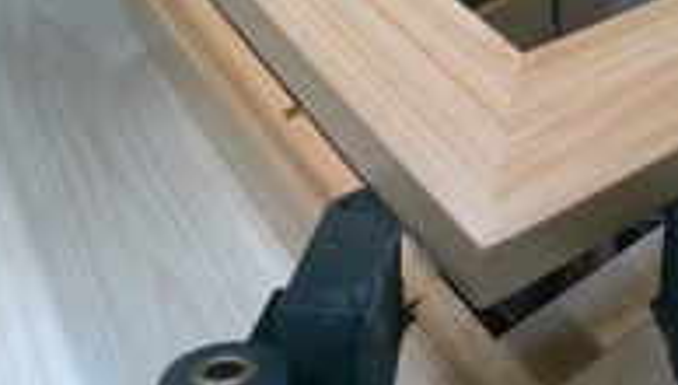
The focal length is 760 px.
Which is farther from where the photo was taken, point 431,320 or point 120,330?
point 120,330

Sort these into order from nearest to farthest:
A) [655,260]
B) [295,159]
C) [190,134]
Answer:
[655,260]
[295,159]
[190,134]

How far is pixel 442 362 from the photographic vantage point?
11.7cm

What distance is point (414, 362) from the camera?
0.363ft

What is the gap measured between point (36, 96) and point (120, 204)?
73 mm

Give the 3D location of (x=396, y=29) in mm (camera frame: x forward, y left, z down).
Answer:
(96, -7, -20)

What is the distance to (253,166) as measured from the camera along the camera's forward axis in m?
0.193

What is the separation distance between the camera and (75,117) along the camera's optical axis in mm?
295

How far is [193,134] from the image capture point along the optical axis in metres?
0.276

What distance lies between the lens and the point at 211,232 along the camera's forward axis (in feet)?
0.808

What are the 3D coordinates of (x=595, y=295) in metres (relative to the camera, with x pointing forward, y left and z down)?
(0.101, -0.036, 0.014)

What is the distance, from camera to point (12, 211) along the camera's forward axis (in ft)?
0.889

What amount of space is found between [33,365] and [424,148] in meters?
0.182

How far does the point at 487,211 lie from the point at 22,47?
29.4cm

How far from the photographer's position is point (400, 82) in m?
0.090

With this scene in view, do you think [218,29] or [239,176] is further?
[239,176]

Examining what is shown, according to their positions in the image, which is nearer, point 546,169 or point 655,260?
point 546,169

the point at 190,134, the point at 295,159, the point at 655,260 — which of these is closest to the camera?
the point at 655,260

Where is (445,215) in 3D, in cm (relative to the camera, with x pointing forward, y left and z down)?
(7.9, -1.1, 0.2)

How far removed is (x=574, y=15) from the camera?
183 mm

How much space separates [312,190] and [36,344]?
134 millimetres

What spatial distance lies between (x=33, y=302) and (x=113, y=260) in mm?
25

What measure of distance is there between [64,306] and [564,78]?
0.193m
